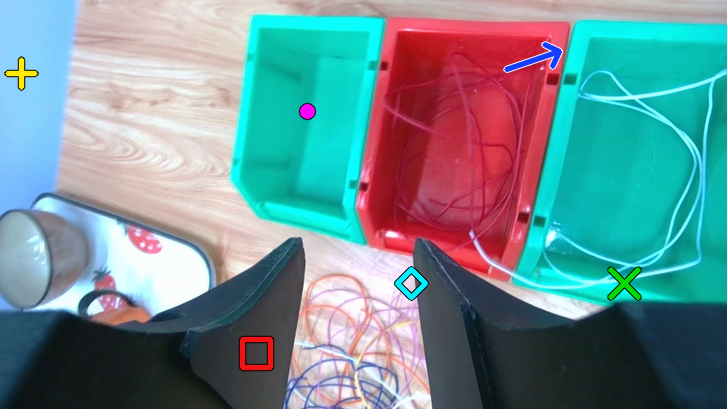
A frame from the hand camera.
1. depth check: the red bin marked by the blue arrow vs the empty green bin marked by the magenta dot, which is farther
the empty green bin
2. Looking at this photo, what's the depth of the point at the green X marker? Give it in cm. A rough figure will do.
25 cm
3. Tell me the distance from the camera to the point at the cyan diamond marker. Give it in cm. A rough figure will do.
35 cm
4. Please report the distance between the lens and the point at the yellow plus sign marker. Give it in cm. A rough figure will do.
52 cm
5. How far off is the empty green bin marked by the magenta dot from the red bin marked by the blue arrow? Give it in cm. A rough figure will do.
23 cm
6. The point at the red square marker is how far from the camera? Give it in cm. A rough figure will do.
8 cm
